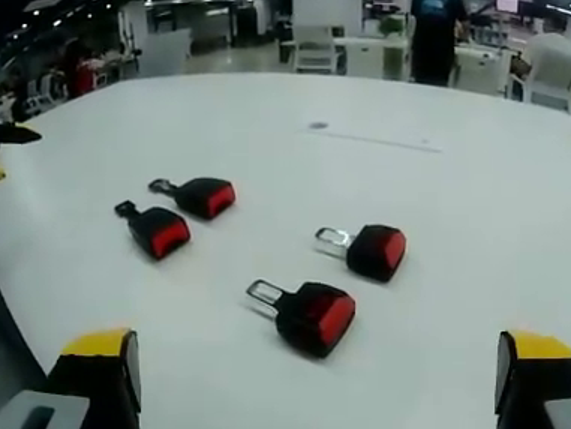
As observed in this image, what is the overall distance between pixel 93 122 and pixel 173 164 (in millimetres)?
653

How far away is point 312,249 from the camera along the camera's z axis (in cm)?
32.3

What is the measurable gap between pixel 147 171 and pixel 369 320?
44.5cm

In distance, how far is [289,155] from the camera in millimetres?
525

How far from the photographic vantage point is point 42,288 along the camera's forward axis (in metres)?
0.286

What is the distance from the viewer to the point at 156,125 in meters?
0.767

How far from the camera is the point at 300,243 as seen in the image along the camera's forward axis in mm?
333

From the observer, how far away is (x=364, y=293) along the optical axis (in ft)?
0.877

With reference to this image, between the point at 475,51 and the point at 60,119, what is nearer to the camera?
the point at 60,119

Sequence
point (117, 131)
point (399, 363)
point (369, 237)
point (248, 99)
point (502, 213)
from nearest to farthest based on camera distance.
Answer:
point (399, 363), point (369, 237), point (502, 213), point (117, 131), point (248, 99)

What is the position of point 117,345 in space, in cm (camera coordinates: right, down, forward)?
(-4.5, 3.5, 7.1)

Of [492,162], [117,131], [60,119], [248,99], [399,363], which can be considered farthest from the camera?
[60,119]

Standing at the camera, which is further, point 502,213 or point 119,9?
point 119,9

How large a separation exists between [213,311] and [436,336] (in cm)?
18.8

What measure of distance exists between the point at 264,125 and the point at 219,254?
415mm

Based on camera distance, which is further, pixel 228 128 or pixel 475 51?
pixel 475 51

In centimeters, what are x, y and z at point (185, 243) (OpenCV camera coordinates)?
(-11.4, 3.4, 34.6)

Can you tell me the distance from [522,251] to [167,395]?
0.370m

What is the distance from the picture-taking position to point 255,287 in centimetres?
28.4

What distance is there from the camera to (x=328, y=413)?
18.0 centimetres

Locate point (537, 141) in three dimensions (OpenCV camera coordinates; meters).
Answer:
(0.564, -0.157, 0.533)

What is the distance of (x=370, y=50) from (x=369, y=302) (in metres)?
3.455

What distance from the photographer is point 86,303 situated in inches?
10.63
